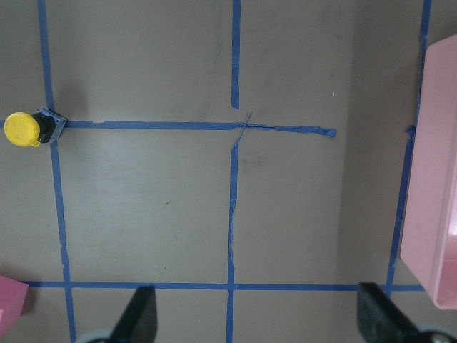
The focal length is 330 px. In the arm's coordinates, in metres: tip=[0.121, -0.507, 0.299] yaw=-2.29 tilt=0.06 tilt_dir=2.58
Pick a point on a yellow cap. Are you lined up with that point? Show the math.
Yellow cap: at (21, 128)
Spot straight below the gripper: (238, 179)
Gap right in the image ≈ -0.240 m
Gap up in the image ≈ 0.078 m
Image right, in the arm's axes = (cos(yaw), sin(yaw)) = (cos(-2.29), sin(-2.29)) = (-0.659, -0.752)
Image up, in the arm's axes = (-sin(yaw), cos(yaw)) = (0.752, -0.659)
Move = gap right × image right + gap up × image up = -0.240 × (-0.659, -0.752) + 0.078 × (0.752, -0.659) = (0.217, 0.129) m
Goal = tip + move = (0.121, -0.507) + (0.217, 0.129) = (0.338, -0.378) m
Length of the move = √(0.217² + 0.129²) = 0.252 m
Lined up (within 0.02 m)? 0.252 ≥ 0.02, so no
